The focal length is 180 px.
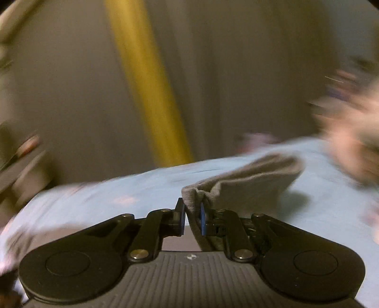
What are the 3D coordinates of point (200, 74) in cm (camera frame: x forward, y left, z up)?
(110.4, -5.5, 59.1)

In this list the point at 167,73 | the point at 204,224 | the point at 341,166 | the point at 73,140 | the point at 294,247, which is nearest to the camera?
the point at 294,247

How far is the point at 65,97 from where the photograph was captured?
1.24 meters

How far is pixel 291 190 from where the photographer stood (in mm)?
383

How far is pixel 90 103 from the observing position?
1.25m

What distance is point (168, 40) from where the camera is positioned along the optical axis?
102.0 cm

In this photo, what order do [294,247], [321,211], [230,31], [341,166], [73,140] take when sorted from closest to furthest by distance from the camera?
[294,247], [321,211], [341,166], [230,31], [73,140]

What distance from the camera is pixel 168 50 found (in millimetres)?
1052

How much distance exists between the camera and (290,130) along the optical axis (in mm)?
1153

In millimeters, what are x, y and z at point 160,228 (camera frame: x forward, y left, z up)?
(79, 15, -31)

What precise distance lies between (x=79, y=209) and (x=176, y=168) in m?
0.41

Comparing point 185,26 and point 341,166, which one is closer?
point 341,166

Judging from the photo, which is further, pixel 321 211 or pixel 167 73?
pixel 167 73

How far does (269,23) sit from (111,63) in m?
1.17

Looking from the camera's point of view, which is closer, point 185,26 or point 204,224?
point 204,224

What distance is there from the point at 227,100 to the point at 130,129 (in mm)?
755

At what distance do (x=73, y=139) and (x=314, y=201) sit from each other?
1.81m

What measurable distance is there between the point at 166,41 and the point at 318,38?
1115mm

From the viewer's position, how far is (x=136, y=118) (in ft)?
4.14

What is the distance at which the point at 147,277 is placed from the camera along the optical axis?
0.04m

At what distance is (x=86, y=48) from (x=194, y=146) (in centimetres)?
121.8

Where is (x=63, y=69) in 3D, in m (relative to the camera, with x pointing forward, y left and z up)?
(1.116, 1.162, 0.833)

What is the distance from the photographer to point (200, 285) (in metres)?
0.04
